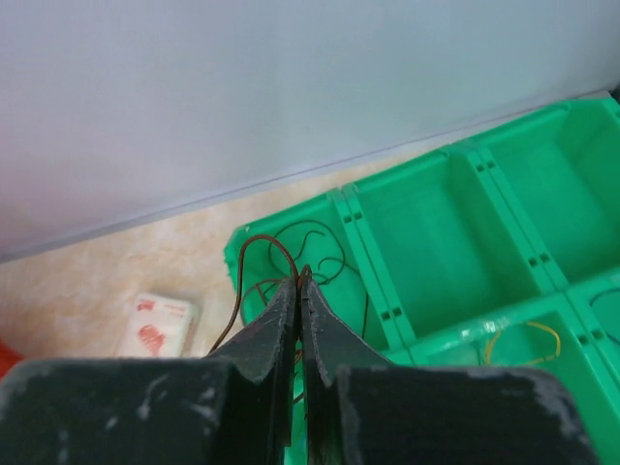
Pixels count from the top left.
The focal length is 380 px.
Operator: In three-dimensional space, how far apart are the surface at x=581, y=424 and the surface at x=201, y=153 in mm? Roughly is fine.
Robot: 401
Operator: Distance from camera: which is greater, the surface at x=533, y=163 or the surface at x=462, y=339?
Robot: surface at x=533, y=163
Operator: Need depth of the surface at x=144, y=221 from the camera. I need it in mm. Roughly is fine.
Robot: 477
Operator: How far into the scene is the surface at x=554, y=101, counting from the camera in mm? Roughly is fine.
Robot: 427
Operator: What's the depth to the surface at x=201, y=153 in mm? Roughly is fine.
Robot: 395
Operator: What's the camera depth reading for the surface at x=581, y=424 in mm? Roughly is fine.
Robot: 32
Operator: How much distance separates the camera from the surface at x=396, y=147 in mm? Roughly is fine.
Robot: 441
